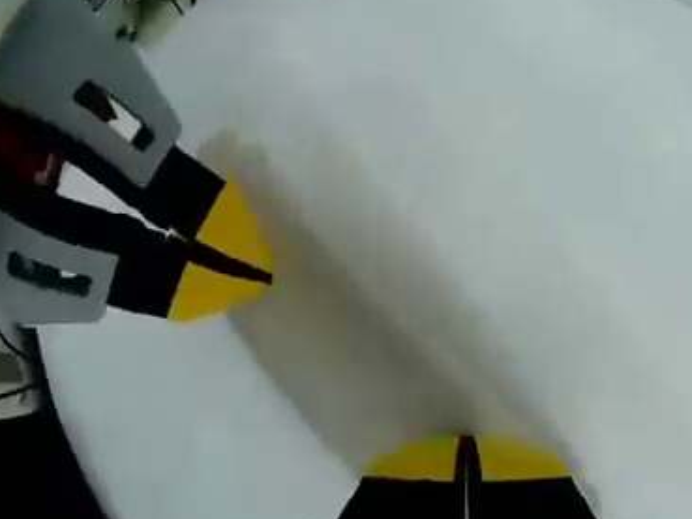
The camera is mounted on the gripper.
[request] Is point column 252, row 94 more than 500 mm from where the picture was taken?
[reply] Nope
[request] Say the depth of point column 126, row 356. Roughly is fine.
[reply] 236 mm
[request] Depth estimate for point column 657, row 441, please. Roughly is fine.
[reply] 106 mm
